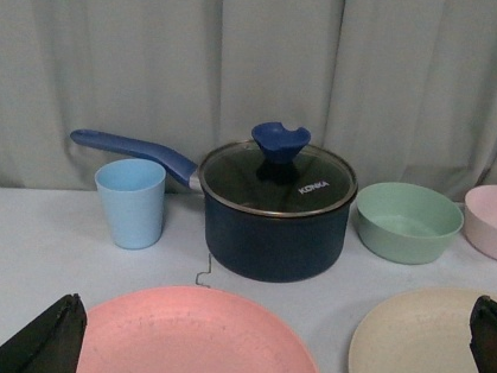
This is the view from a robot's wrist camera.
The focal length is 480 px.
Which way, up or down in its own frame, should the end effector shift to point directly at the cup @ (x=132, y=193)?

down

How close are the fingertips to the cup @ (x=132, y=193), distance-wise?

407 millimeters

